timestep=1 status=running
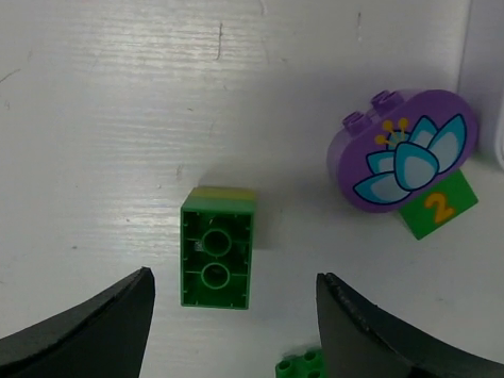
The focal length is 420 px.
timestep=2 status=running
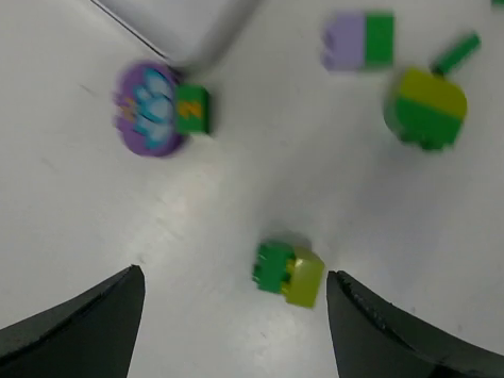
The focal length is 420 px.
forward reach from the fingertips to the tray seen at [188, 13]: 22.3 cm
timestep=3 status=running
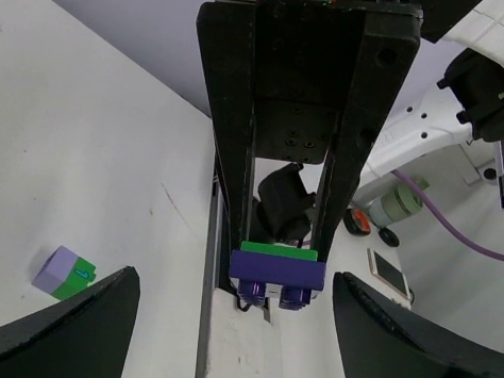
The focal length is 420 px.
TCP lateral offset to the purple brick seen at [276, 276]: Right 1.5 cm
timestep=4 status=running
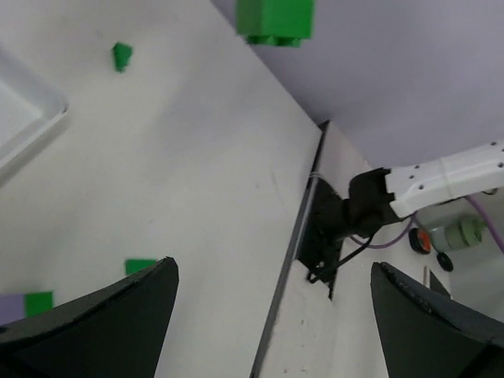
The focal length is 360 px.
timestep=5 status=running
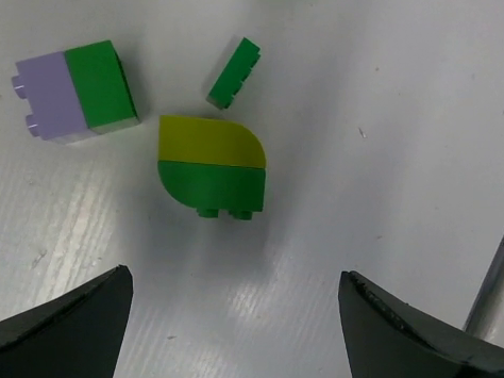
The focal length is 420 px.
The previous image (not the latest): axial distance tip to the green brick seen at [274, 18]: 11.1 cm
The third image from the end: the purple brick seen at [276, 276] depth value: 13.8 cm
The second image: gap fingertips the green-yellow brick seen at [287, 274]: 14.1 cm
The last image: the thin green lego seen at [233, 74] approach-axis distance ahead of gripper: 9.7 cm
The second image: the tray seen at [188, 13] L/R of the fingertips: Left
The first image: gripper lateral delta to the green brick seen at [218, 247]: Left 0.9 cm
